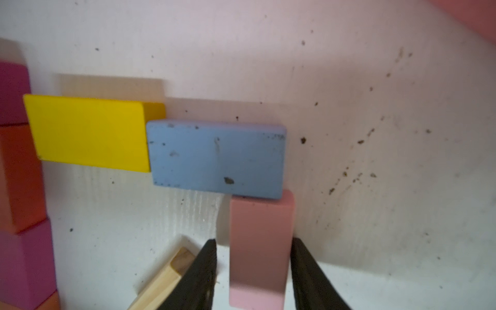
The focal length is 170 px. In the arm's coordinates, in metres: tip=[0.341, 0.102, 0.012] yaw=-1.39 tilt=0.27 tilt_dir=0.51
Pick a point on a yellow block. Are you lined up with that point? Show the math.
Yellow block: at (88, 132)
Going straight down, the gripper lands at: (251, 251)
Offset right in the picture ≈ -0.076 m
Offset up in the picture ≈ 0.061 m
Picture right, in the arm's axes = (cos(yaw), sin(yaw)) = (cos(-1.39), sin(-1.39)) = (0.180, -0.984)
Picture up, in the arm's axes = (-sin(yaw), cos(yaw)) = (0.984, 0.180)
Move = offset right * picture right + offset up * picture up = -0.076 * (0.180, -0.984) + 0.061 * (0.984, 0.180) = (0.046, 0.086) m
Goal = tip + move = (0.341, 0.102) + (0.046, 0.086) = (0.387, 0.188) m
Distance to move = sqrt(0.046^2 + 0.086^2) = 0.098 m
Lined up (within 0.02 m)? 0.098 >= 0.02, so no
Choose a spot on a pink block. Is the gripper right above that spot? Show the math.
Pink block: at (260, 241)
Going straight down, the gripper lands at: (251, 251)
Offset right in the picture ≈ 0.005 m
Offset up in the picture ≈ 0.014 m
Picture right, in the arm's axes = (cos(yaw), sin(yaw)) = (cos(-1.39), sin(-1.39)) = (0.180, -0.984)
Picture up, in the arm's axes = (-sin(yaw), cos(yaw)) = (0.984, 0.180)
Move = offset right * picture right + offset up * picture up = 0.005 * (0.180, -0.984) + 0.014 * (0.984, 0.180) = (0.015, -0.002) m
Goal = tip + move = (0.341, 0.102) + (0.015, -0.002) = (0.356, 0.100) m
Distance to move = sqrt(0.015^2 + (-0.002)^2) = 0.015 m
Lined up (within 0.02 m)? 0.015 < 0.02, so yes
